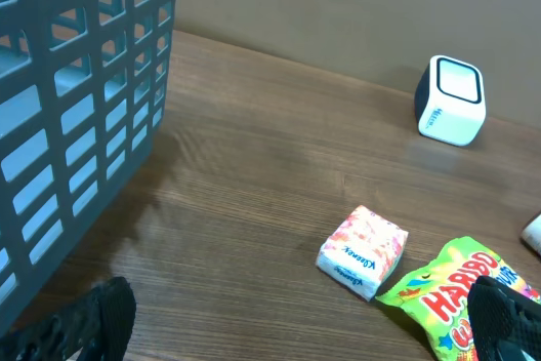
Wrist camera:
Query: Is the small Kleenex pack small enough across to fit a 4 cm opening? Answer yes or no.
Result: No.
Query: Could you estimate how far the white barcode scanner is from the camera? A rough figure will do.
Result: 47 cm.
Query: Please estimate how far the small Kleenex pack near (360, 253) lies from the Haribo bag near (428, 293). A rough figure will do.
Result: 6 cm.
